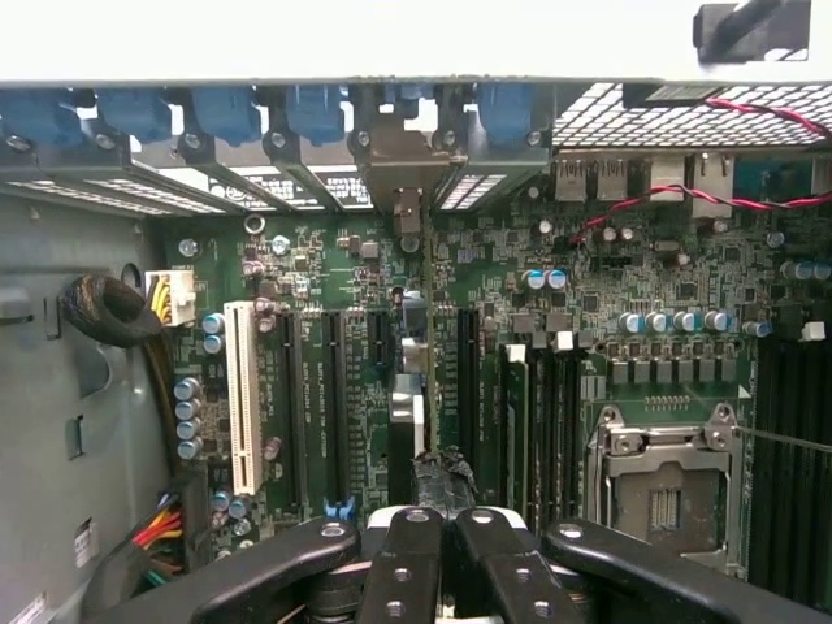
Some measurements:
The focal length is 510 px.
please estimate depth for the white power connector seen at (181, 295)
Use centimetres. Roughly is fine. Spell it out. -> twenty-two centimetres
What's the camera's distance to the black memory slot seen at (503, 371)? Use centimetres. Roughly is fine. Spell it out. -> twenty-three centimetres
